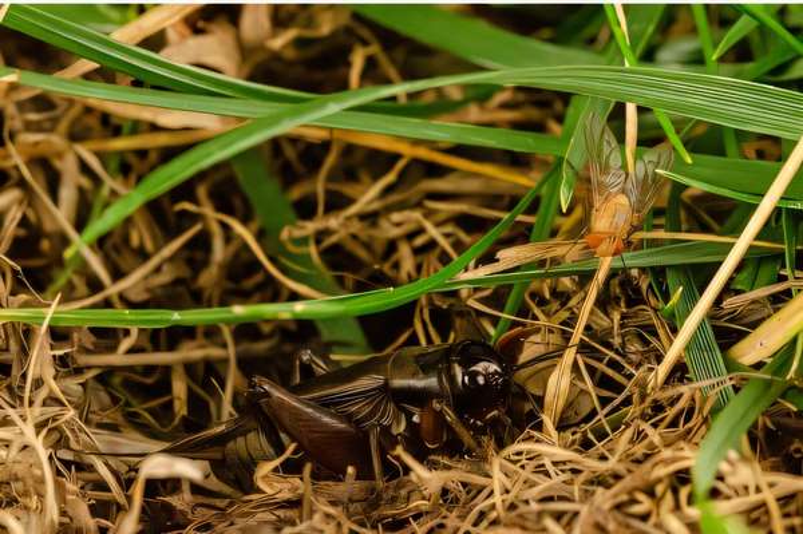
[request] How far off is the green grass blade at (704, 335) from whoever took this picture? Round it.
[reply] 9 centimetres
[request] Distance of the black cricket at (366, 412) from the lens? Round it.
[reply] 10 centimetres
